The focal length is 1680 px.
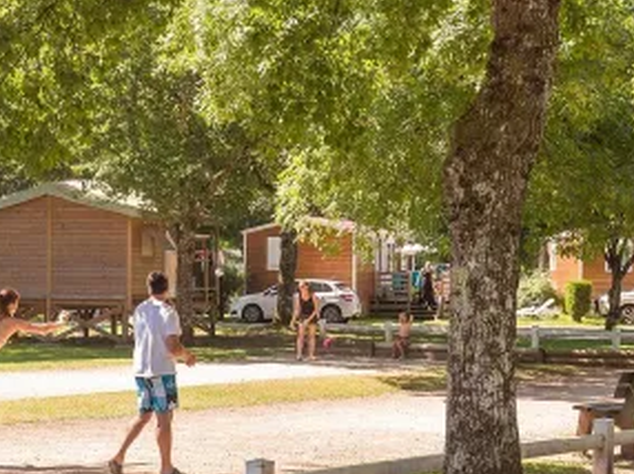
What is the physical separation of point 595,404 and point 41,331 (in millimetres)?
5908

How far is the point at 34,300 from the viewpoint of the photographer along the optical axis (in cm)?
4336

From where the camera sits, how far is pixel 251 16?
1786 cm

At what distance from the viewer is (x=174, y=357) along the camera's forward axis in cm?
1497

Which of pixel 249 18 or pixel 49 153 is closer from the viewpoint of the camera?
pixel 49 153

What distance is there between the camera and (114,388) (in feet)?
89.5

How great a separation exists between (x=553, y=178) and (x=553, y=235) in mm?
5522

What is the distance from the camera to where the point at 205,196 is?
133ft

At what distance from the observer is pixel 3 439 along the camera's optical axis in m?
19.7

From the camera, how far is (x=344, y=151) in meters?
17.3

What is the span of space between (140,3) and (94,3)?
1.84 ft

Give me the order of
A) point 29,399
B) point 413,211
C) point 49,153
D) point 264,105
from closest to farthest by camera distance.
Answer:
point 49,153, point 264,105, point 29,399, point 413,211

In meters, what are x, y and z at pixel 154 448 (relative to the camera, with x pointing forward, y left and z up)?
(18.40, 1.79, -2.33)

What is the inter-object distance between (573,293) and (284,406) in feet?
128

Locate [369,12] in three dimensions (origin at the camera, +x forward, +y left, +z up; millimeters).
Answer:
(21823, -663, 2890)

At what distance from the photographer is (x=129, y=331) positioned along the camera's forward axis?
4443 centimetres

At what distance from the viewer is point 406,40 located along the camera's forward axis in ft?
60.6

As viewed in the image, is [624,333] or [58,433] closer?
[58,433]

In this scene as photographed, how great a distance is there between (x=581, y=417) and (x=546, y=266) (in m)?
55.3

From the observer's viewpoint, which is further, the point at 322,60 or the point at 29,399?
the point at 29,399

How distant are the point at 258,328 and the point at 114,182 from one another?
12268mm

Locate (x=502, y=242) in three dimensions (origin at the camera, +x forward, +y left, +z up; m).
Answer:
(12.30, -1.34, -0.04)

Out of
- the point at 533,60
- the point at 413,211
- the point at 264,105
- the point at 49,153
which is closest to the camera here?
the point at 533,60
